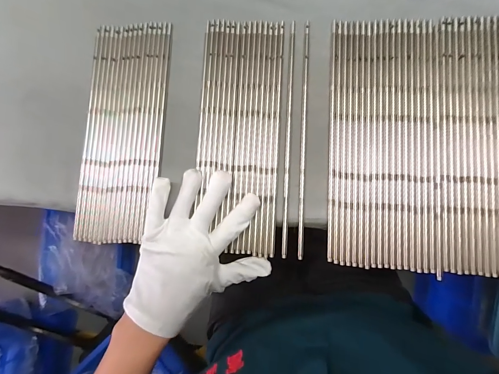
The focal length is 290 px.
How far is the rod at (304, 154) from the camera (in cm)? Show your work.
Edges: (307, 20), (299, 259)
Actual span ≈ 25.3 cm
Span in the image = sqrt((307 - 299)^2 + (259 - 20)^2) = 239 px
Depth = focal length * actual span / span in the image = 290 * 25.3 / 239 = 30.7 cm
